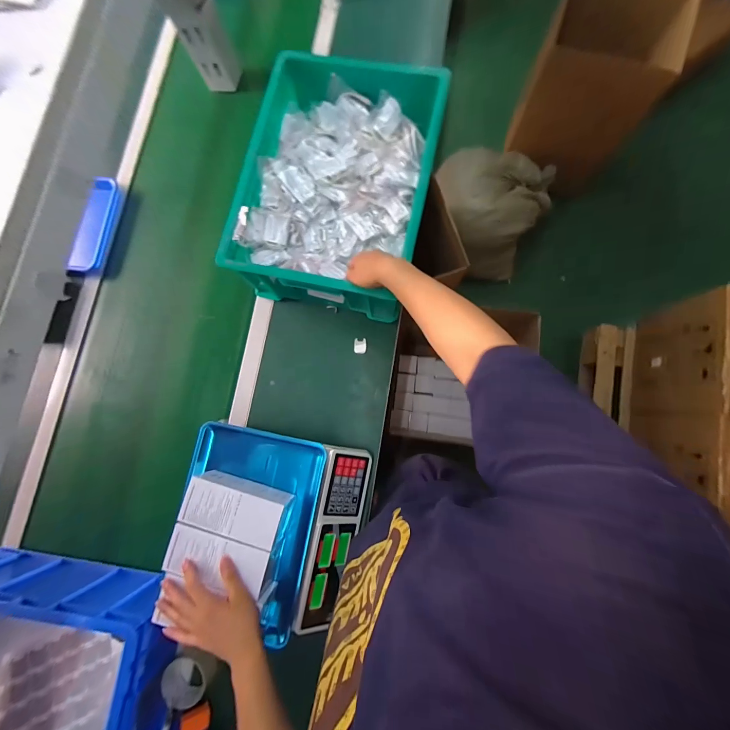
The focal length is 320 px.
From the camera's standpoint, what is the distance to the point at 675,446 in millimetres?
999

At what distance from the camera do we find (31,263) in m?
0.291

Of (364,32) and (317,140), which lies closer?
(317,140)

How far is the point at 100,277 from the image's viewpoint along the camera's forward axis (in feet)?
2.613

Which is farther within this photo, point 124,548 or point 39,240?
point 124,548

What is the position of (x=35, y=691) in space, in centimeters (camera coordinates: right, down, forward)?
(-60.6, 60.0, 58.1)

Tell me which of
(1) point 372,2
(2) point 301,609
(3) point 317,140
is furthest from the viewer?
(1) point 372,2

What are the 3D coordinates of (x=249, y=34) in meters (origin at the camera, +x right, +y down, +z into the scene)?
(-0.403, -1.153, 1.105)

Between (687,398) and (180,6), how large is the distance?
1751mm

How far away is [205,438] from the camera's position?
0.592 metres

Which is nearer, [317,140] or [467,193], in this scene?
[317,140]

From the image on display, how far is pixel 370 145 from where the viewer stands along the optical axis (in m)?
0.697

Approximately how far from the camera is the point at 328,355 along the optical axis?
0.719m

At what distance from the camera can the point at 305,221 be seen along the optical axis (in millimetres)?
663

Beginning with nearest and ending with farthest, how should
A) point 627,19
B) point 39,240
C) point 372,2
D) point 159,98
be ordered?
1. point 39,240
2. point 159,98
3. point 372,2
4. point 627,19

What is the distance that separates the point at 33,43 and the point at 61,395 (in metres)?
0.736

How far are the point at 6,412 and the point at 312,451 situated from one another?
39.3cm

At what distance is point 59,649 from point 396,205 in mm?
1124

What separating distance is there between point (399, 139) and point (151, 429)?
888 mm

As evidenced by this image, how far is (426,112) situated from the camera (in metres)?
0.673

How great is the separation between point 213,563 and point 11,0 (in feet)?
2.302

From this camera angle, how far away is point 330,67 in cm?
66.4

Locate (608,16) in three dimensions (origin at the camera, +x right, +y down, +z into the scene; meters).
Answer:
(0.930, -1.330, 1.209)
